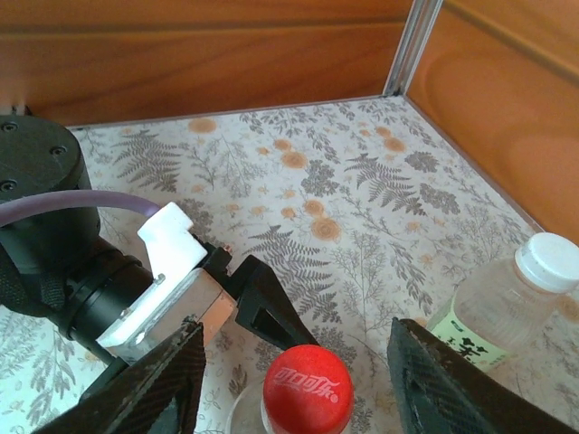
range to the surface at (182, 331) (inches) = 3.3
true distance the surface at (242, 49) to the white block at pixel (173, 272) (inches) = 23.1
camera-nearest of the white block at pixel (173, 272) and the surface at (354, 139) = white block at pixel (173, 272)
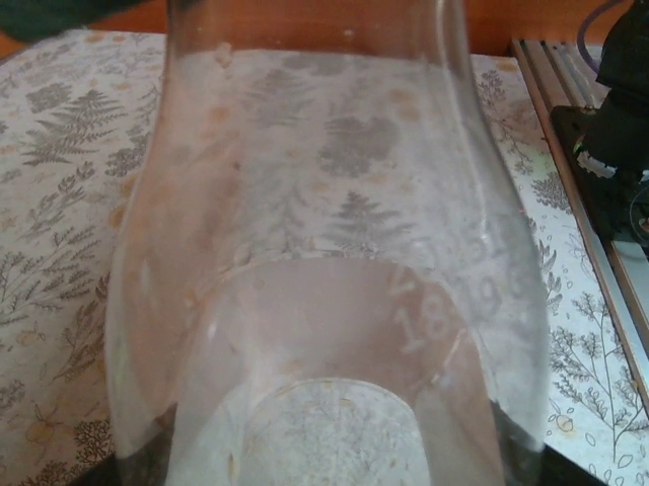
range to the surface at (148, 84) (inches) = 19.7
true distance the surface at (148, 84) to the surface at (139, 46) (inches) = 5.3
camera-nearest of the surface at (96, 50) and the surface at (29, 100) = surface at (29, 100)
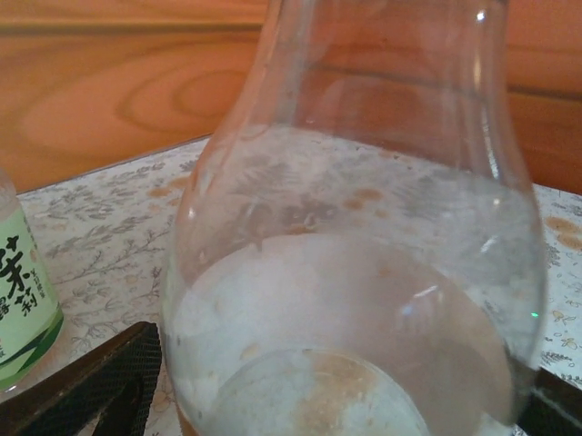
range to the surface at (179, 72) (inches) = 24.4
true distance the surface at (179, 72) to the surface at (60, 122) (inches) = 8.5
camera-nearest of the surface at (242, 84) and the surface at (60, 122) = surface at (60, 122)
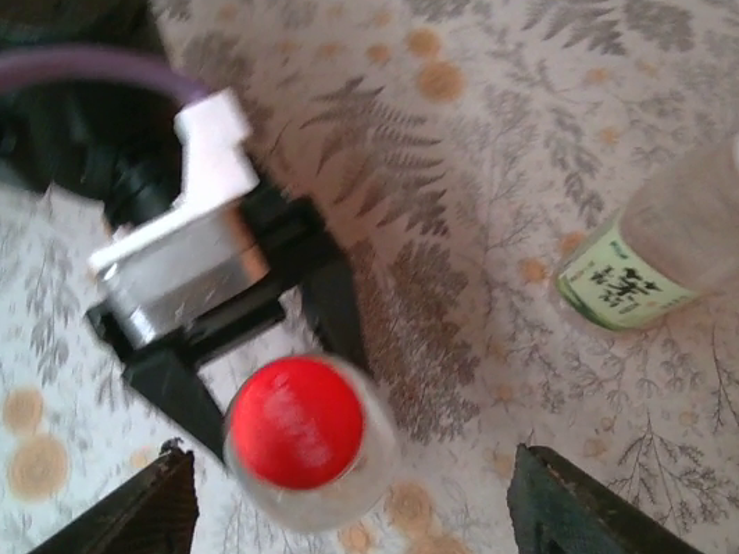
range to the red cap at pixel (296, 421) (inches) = 4.6
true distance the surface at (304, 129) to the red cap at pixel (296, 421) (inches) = 13.7
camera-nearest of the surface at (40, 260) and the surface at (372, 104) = surface at (40, 260)
